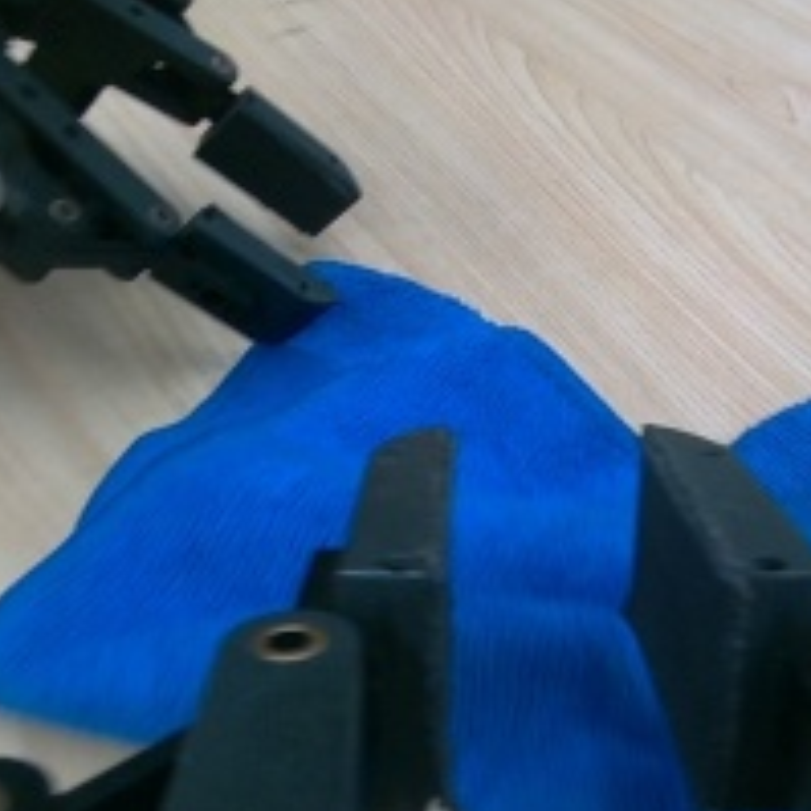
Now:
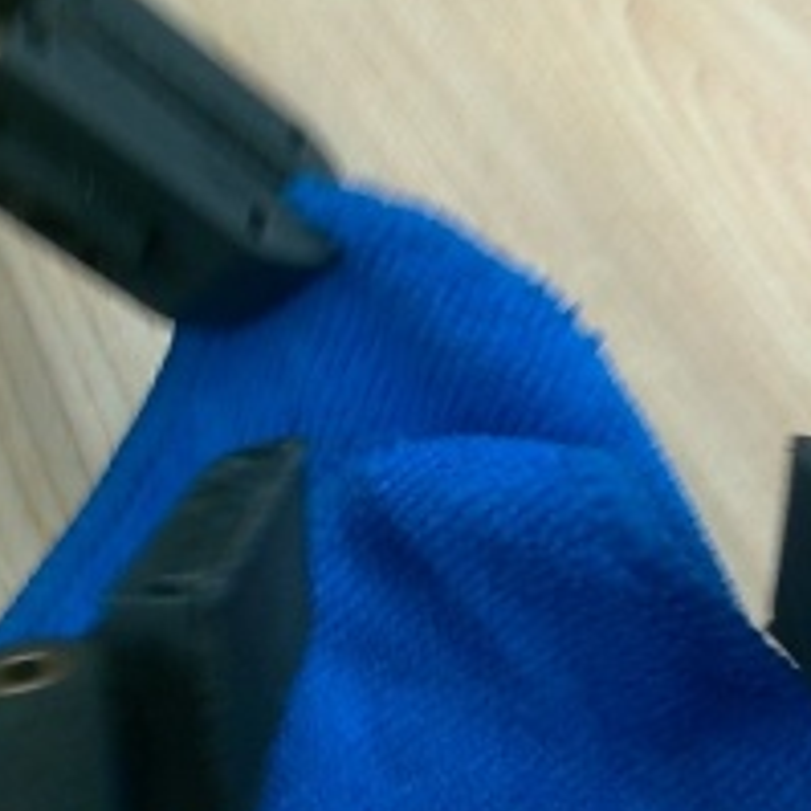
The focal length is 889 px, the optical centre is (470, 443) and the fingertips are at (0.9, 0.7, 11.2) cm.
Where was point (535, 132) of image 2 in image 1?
[466, 144]
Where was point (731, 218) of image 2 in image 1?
[606, 180]
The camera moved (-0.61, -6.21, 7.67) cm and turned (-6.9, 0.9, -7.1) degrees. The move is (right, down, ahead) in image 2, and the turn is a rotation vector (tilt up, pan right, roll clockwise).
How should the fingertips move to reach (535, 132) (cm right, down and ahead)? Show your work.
Same point in image 1: (466, 144)
Lens distortion: small
Corrected for the turn = (466, 144) rotated by (6.9, -0.9, 7.1) degrees = (497, 21)
Parallax in y = 21 - 132 = -111 px
Pixels from centre = 21 - 443 = -422 px
Depth = (focal length · move down - pixels from centre · move ahead) / parallax = (889 · (-6.21) - (-422) · 7.67) / (-111) = (-5520.69 - (-3236.74)) / (-111) = -2283.95 / (-111) = 20.6 cm
Right of the camera = (x - centre x) · depth / focal length = (535 - 470) · 20.6 / 889 = 1.5 cm
Down from the camera = (y - centre y) · depth / focal length = (132 - 443) · 20.6 / 889 = -7.2 cm
From the fingertips = (right, down, depth) - fingertips = (1.5, -7.2, 20.6) - (0.9, 0.7, 11.2) = (0.6, -7.9, 9.4) cm
If I closed now, would that point be between the fingertips? no
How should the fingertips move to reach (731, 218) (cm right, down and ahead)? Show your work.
Same point in image 1: (606, 180)
Lens distortion: small
Corrected for the turn = (606, 180) rotated by (6.9, -0.9, 7.1) degrees = (637, 79)
Parallax in y = 79 - 218 = -139 px
Pixels from centre = 79 - 443 = -364 px
Depth = (focal length · move down - pixels from centre · move ahead) / parallax = (889 · (-6.21) - (-364) · 7.67) / (-139) = (-5520.69 - (-2791.88)) / (-139) = -2728.81 / (-139) = 19.6 cm
Right of the camera = (x - centre x) · depth / focal length = (731 - 470) · 19.6 / 889 = 5.8 cm
Down from the camera = (y - centre y) · depth / focal length = (218 - 443) · 19.6 / 889 = -5.0 cm
From the fingertips = (right, down, depth) - fingertips = (5.8, -5.0, 19.6) - (0.9, 0.7, 11.2) = (4.9, -5.7, 8.4) cm
If I closed now, would that point be between the fingertips? no
